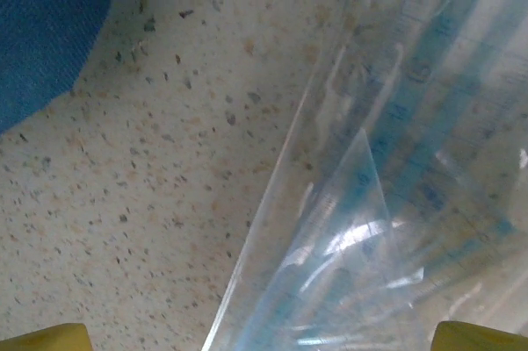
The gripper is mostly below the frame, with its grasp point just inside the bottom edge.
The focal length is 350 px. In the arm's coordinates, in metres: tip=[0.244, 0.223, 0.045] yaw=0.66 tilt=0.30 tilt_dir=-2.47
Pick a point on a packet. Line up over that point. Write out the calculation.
Packet: pixel (359, 263)
Where the gripper would land: (290, 267)
Error right in the picture ~ 0.023 m
Error up in the picture ~ 0.006 m
Picture right, in the arm's axes = (cos(yaw), sin(yaw)) = (cos(0.66), sin(0.66)) = (0.790, 0.613)
Picture up, in the arm's axes = (-sin(yaw), cos(yaw)) = (-0.613, 0.790)
Move = error right * picture right + error up * picture up = 0.023 * (0.790, 0.613) + 0.006 * (-0.613, 0.790) = (0.014, 0.019) m
New position = tip + move = (0.244, 0.223) + (0.014, 0.019) = (0.258, 0.242) m
Length of the move = sqrt(0.014**2 + 0.019**2) = 0.024 m
Already lined up (within 0.02 m)? 0.024 >= 0.02, so no
